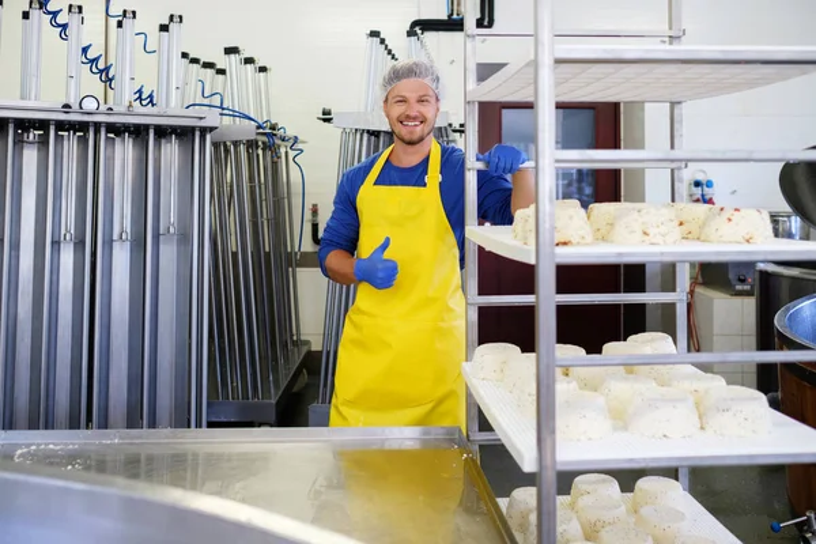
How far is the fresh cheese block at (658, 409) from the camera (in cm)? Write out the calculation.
Edges: (625, 421), (700, 421)
Real size ≈ 10.1 cm
Apparent size = 700 − 625 = 75 px
Focal length ≈ 710 px
Distance = focal length × real size / apparent size = 710 × 10.1 / 75 = 95.6 cm
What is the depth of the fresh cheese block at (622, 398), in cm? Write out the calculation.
Edges: (650, 378), (612, 419)
Real size ≈ 8.7 cm
Apparent size = √((650 − 612)² + (419 − 378)²) = 56 px
Distance = focal length × real size / apparent size = 710 × 8.7 / 56 = 110.3 cm
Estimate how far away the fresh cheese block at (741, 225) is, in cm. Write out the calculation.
Edges: (701, 227), (772, 229)
Real size ≈ 10.7 cm
Apparent size = √((772 − 701)² + (229 − 227)²) = 71 px
Distance = focal length × real size / apparent size = 710 × 10.7 / 71 = 107.0 cm
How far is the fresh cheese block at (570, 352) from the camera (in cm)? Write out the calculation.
Edges: (567, 343), (567, 375)
Real size ≈ 5.5 cm
Apparent size = 375 − 343 = 32 px
Distance = focal length × real size / apparent size = 710 × 5.5 / 32 = 122.0 cm
